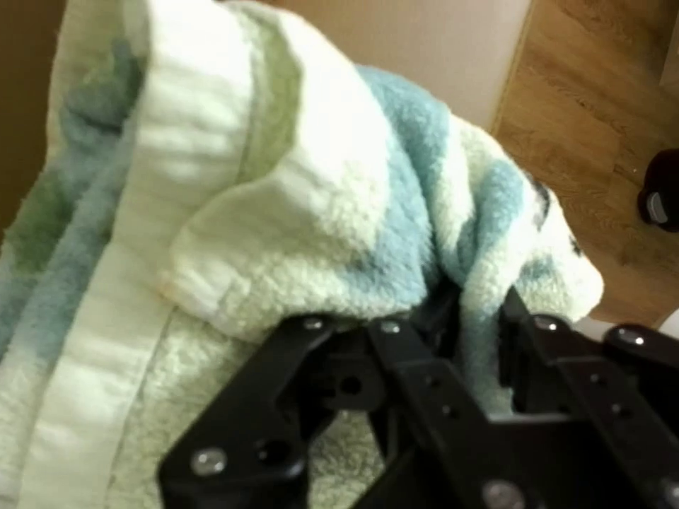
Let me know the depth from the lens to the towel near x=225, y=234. 13.2 cm
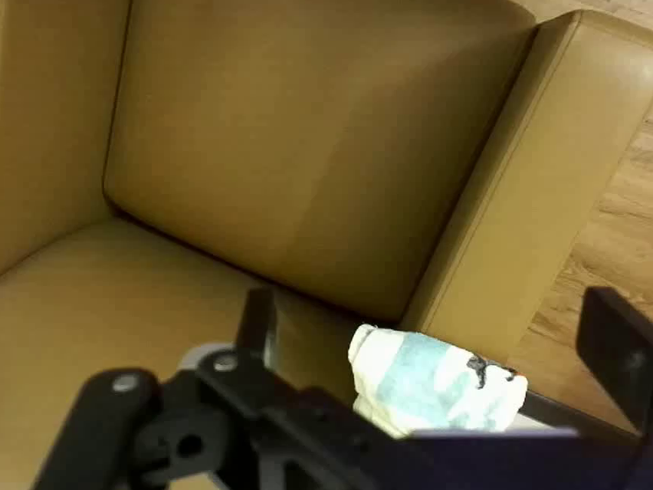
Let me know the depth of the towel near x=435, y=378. 59.1 cm
